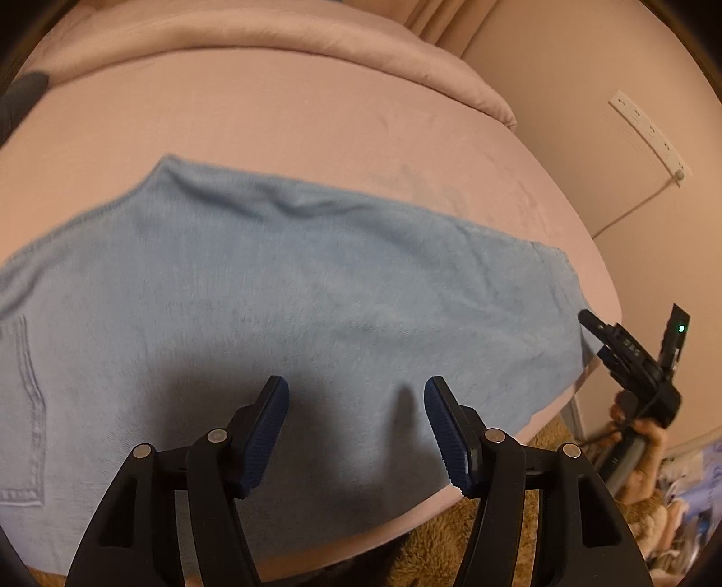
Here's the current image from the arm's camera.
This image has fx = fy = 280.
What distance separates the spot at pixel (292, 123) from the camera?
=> I'd estimate 8.5 in.
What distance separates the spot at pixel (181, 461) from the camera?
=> I'd estimate 2.4 in.
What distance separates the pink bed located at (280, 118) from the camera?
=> I'd estimate 8.5 in.
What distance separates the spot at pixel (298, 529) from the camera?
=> I'd estimate 3.5 in.
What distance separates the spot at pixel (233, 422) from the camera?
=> I'd estimate 3.0 in.
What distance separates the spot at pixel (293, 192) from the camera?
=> I'd estimate 6.3 in.
